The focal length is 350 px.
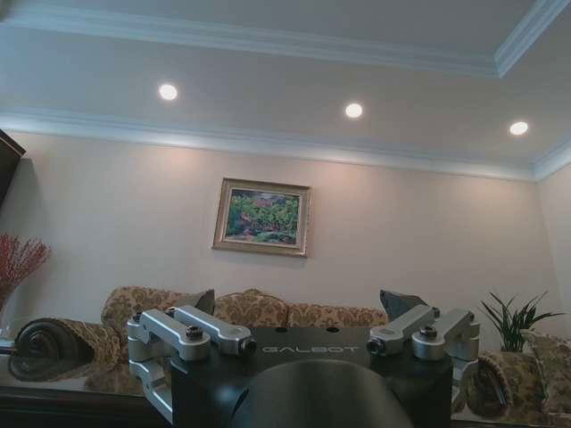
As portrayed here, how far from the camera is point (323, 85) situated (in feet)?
8.82

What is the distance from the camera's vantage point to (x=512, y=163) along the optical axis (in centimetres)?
341.9

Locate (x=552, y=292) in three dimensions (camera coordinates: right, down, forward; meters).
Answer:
(2.336, 0.657, 2.969)

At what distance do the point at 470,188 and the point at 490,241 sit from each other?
532mm

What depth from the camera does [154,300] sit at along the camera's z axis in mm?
2462

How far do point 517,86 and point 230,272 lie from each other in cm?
260.2

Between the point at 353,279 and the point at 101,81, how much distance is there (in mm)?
2641

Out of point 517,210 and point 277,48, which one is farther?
point 517,210

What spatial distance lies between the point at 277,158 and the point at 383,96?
1073 mm

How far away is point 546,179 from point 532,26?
1.70m

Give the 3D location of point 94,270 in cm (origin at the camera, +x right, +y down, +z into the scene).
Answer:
(-150.4, 44.1, 278.7)

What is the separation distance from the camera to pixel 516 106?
2.73 meters

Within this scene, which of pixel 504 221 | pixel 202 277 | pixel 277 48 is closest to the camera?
pixel 277 48

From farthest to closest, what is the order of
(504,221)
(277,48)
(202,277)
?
(504,221), (202,277), (277,48)

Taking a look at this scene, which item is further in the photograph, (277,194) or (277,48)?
(277,194)

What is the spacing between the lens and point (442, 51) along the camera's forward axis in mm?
2450

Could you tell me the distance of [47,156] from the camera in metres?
3.14

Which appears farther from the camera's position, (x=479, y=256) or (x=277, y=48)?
(x=479, y=256)

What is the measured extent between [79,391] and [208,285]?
2.07 m

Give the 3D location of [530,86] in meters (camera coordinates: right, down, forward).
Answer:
(1.829, -0.948, 2.535)

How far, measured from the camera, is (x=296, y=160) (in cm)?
329.0

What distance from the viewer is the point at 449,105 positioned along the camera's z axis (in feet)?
9.14

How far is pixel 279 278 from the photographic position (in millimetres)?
2866
